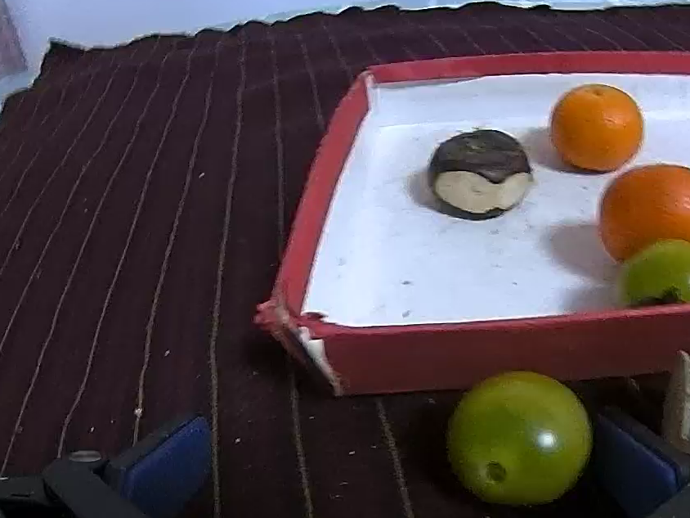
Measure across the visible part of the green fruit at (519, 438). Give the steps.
True size: about 3.1 cm
Opposite edges: (519, 371), (519, 505)
Apparent size = 505 - 371 = 134 px
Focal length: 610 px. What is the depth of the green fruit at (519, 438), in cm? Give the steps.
Distance from the camera = focal length * true size / apparent size = 610 * 3.1 / 134 = 14.1 cm
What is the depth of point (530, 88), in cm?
29.8
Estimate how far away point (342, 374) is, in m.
0.161
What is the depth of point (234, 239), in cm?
25.0
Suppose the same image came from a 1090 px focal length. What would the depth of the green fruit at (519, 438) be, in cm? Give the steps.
Distance from the camera = focal length * true size / apparent size = 1090 * 3.1 / 134 = 25.2 cm
